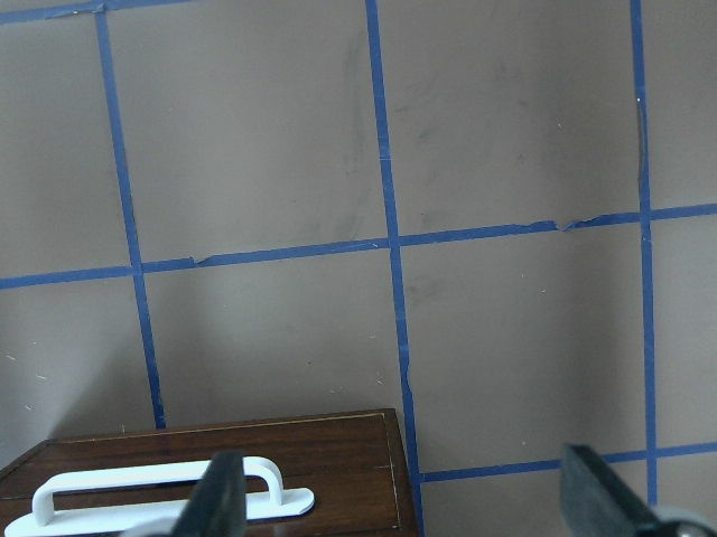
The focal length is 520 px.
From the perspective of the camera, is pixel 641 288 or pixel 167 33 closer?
pixel 167 33

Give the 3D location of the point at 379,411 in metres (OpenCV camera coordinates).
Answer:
(0.014, 0.143, 0.505)

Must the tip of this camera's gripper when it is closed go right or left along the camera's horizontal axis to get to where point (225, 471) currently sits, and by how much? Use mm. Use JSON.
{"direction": "left", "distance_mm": 46}

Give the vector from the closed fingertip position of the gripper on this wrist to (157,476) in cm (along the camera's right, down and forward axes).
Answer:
(-15.0, 8.2, 18.7)

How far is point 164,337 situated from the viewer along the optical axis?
501 mm

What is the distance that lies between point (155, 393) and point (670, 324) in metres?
0.51

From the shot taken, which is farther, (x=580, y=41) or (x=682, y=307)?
(x=682, y=307)

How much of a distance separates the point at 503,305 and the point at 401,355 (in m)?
0.11

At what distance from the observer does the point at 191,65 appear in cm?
47.2

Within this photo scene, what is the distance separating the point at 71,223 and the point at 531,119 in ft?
1.45

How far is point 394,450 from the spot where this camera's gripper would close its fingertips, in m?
0.28

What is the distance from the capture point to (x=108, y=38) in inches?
18.43

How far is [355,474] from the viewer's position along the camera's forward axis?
0.39 m

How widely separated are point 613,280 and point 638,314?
43mm

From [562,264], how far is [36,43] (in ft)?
1.74

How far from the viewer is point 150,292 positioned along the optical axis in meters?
0.50

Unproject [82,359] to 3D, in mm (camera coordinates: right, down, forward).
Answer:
(-275, 92, 503)

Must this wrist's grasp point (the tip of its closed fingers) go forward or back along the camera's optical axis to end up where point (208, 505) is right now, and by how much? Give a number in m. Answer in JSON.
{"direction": "back", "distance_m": 0.045}

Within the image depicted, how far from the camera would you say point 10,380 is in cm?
50.4

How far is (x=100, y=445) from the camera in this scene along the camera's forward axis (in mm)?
487

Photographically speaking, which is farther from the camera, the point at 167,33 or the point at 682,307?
the point at 682,307

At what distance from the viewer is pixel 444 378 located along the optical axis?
0.51 metres

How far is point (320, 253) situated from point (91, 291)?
22.3cm

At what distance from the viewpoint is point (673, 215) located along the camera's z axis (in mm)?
492

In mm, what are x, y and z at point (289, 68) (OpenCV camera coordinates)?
(-69, -180, 473)
